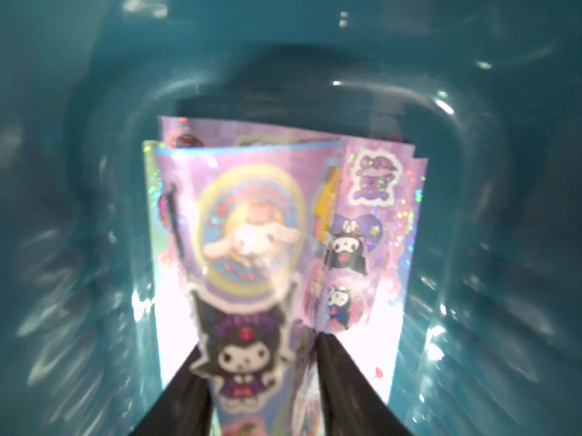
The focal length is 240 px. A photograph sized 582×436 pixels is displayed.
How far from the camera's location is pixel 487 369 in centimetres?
10.3

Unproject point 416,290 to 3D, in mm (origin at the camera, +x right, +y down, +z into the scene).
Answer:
(50, 27, 105)

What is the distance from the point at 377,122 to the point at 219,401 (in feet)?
0.305

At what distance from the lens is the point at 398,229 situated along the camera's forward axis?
9.4 cm

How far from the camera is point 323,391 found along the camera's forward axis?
0.077 m

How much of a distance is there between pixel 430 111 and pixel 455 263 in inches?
2.13

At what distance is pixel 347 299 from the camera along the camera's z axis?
100 millimetres

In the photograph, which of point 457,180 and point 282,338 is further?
point 457,180

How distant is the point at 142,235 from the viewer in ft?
0.302

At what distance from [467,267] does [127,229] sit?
0.132 meters

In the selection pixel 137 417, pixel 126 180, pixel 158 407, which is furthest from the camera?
pixel 137 417

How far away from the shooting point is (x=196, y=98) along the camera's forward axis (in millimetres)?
77

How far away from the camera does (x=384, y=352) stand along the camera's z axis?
0.112m

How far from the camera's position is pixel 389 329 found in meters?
0.108

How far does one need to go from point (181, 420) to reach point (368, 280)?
73 millimetres

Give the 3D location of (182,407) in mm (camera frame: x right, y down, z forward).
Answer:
(-28, 45, 61)

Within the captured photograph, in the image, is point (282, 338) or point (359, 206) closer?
point (282, 338)
